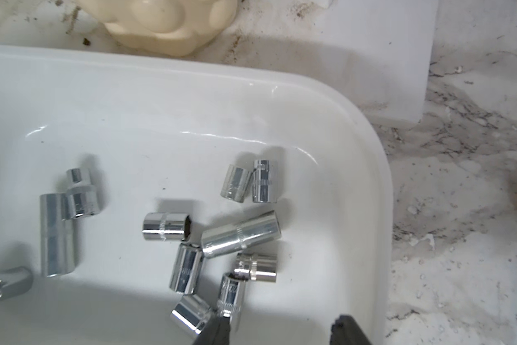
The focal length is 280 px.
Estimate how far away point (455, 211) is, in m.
0.181
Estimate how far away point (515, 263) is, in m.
0.176
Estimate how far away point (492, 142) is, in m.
0.183
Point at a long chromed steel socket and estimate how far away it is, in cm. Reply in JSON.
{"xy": [233, 237], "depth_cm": 16.9}
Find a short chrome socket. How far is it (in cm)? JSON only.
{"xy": [164, 225], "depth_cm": 17.1}
